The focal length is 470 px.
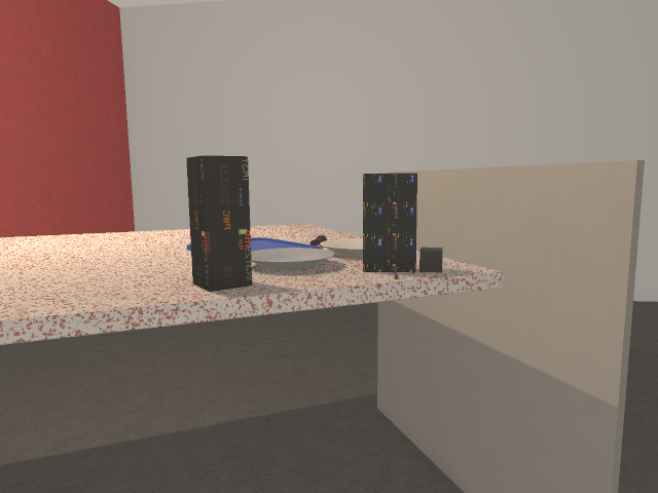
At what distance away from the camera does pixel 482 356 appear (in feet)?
4.477

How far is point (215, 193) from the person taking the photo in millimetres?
689

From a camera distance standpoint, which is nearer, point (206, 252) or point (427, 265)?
point (206, 252)

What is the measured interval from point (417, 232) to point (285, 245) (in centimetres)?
64.3

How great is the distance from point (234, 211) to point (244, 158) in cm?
8.1

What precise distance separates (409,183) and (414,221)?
2.62 inches

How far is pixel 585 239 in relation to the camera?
101.9cm

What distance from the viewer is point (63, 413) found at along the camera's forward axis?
80.06 inches

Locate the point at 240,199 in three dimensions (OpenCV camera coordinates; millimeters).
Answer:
(-135, -71, 712)

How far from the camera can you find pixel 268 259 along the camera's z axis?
3.111 ft

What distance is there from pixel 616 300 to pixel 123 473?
159.0 centimetres

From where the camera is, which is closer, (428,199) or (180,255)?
(180,255)

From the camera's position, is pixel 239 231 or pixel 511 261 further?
pixel 511 261

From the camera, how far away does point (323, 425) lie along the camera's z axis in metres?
1.907

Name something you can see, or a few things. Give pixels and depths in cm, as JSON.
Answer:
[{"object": "block", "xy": [431, 259], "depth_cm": 82.9}, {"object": "box", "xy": [219, 222], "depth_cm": 69.7}, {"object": "plate", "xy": [290, 257], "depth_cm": 96.9}]

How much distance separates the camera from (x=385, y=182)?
2.673 ft

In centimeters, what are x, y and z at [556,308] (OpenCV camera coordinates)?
(53.6, 14.6, 110.3)

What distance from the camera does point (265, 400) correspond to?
2137 millimetres
